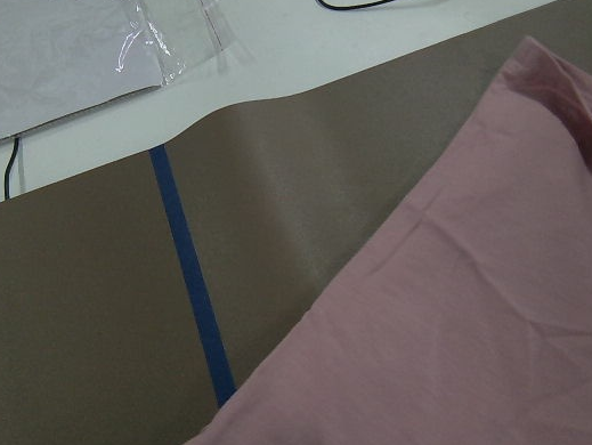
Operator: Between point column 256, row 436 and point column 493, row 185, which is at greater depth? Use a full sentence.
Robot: Depth comparison of point column 256, row 436 and point column 493, row 185: the farther is point column 493, row 185.
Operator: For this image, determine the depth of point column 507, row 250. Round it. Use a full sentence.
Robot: The camera's distance to point column 507, row 250 comes out to 11 in.
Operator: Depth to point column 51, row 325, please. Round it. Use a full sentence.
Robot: The range from the camera to point column 51, row 325 is 11 in.
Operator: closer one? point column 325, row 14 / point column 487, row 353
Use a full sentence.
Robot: Checking point column 325, row 14 against point column 487, row 353, the one with less depth is point column 487, row 353.
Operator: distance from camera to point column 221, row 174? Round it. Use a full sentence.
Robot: The estimated depth of point column 221, row 174 from the camera is 12 in.
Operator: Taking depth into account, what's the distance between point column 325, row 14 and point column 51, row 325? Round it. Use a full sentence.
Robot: The estimated distance from point column 51, row 325 to point column 325, row 14 is 15 in.
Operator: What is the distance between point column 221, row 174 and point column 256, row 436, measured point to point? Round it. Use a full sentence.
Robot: In the real scene, point column 221, row 174 and point column 256, row 436 are separated by 6 in, point to point.
